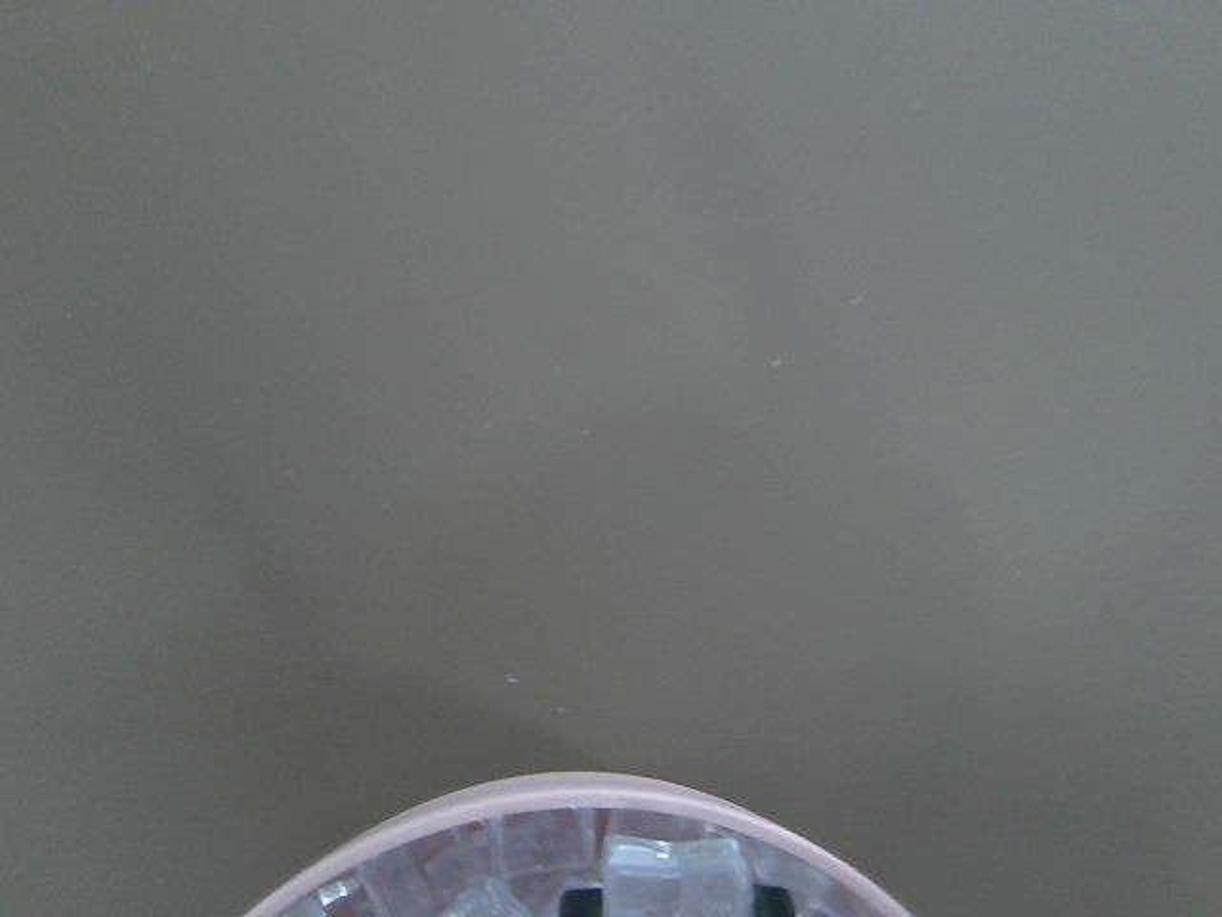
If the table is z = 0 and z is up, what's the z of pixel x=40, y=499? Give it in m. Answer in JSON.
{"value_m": 0.000}
